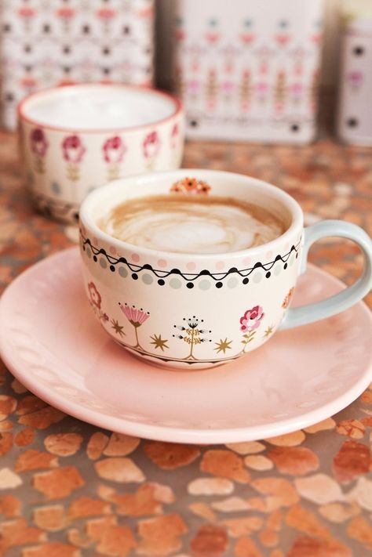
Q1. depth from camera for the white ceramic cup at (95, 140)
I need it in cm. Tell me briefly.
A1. In this image, the depth of the white ceramic cup at (95, 140) is roughly 69.6 cm.

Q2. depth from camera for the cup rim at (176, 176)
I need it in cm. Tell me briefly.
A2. In this image, the depth of the cup rim at (176, 176) is roughly 58.8 cm.

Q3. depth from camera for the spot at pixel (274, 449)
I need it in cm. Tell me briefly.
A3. In this image, the depth of the spot at pixel (274, 449) is roughly 51.5 cm.

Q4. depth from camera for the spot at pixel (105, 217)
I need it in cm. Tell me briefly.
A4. In this image, the depth of the spot at pixel (105, 217) is roughly 56.4 cm.

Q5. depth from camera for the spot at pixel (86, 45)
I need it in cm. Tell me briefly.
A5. In this image, the depth of the spot at pixel (86, 45) is roughly 88.7 cm.

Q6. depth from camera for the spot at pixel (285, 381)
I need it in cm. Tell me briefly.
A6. In this image, the depth of the spot at pixel (285, 381) is roughly 53.8 cm.

